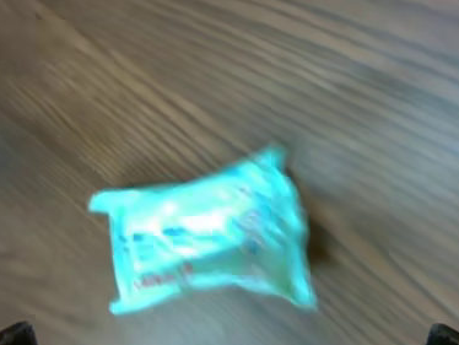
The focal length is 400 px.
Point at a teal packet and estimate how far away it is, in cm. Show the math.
Pixel: (209, 232)
Endpoints: (115, 265), (305, 224)
Size in pixels = √((305 − 115)² + (265 − 224)²) = 194 px
True size ≈ 11.7 cm
Depth = focal length × true size ÷ size in pixels = 400 × 11.7 ÷ 194 = 24.1 cm
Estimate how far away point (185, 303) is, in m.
0.258
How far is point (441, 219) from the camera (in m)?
0.208
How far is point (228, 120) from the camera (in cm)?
23.6
